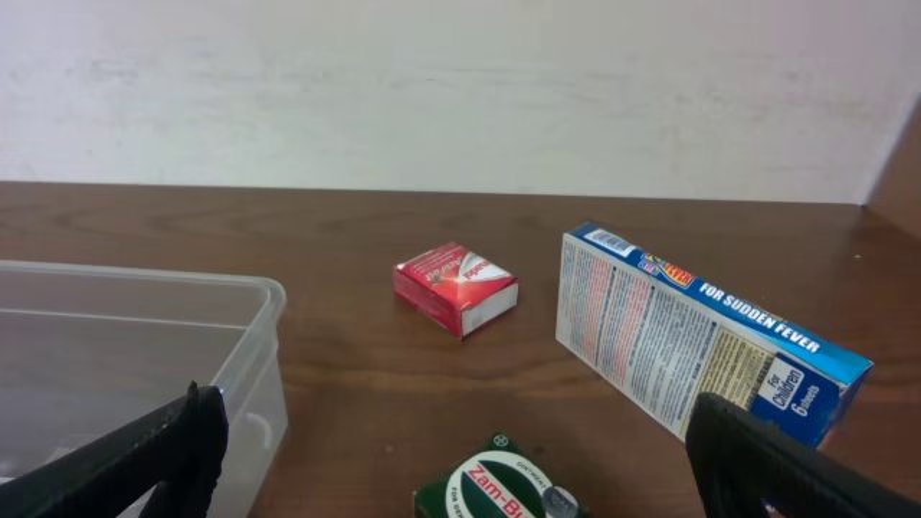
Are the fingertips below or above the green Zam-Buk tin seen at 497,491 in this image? above
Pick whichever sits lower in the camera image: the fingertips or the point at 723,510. the point at 723,510
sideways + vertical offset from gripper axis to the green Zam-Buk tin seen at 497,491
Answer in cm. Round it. 2 right, 13 down
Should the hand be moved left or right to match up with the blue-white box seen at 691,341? right
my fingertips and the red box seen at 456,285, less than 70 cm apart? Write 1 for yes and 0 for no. 1
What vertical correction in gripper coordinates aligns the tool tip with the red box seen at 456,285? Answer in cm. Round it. 10 down
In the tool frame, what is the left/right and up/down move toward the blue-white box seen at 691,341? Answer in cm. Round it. 13 right, 8 down
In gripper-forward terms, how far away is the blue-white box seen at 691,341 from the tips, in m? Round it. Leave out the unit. 0.15
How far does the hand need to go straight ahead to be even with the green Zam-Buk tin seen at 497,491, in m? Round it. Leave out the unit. 0.09
